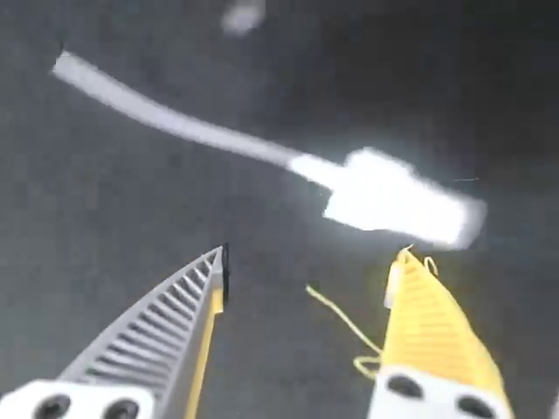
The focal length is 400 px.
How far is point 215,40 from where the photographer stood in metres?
0.149

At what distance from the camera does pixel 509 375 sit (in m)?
0.151

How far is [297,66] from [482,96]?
6.1cm

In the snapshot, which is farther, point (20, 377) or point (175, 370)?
point (20, 377)

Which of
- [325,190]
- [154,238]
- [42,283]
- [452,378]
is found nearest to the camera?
[452,378]

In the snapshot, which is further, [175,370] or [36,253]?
[36,253]

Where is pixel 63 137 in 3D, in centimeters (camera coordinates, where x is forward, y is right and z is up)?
(18.9, -9.8, 3.2)

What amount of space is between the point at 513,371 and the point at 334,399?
7.6 cm

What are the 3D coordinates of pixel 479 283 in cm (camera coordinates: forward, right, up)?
(14.4, 7.6, -2.9)

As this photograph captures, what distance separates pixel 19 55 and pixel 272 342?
17.7cm

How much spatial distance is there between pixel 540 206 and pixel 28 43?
216mm

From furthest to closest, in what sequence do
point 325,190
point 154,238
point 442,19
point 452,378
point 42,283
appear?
point 42,283
point 154,238
point 325,190
point 442,19
point 452,378

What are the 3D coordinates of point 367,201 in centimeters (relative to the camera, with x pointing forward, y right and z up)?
(14.8, 3.7, 0.1)

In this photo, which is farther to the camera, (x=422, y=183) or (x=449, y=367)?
(x=422, y=183)

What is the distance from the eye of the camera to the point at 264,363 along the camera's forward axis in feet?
0.629

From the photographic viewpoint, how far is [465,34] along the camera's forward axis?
0.121 m

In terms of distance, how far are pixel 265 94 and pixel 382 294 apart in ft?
0.297

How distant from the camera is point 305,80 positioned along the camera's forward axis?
142 mm

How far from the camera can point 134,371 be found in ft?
0.266

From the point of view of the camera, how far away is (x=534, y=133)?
12.3cm

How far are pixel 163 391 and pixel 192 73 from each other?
0.389 feet

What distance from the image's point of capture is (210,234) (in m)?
0.177

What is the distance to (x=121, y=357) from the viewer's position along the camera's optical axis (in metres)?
0.084
